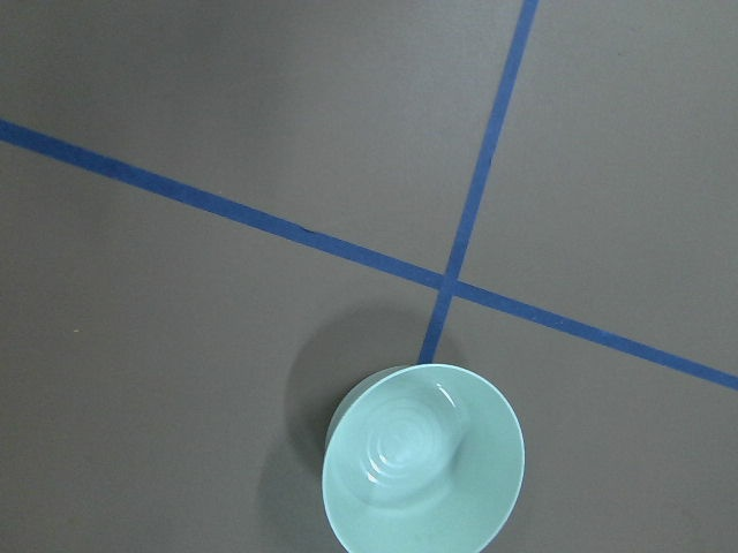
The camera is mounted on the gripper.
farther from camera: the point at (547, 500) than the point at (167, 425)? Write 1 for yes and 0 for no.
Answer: 1
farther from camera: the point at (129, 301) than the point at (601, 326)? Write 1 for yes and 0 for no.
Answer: 0
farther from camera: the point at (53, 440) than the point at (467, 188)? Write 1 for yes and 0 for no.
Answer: 0
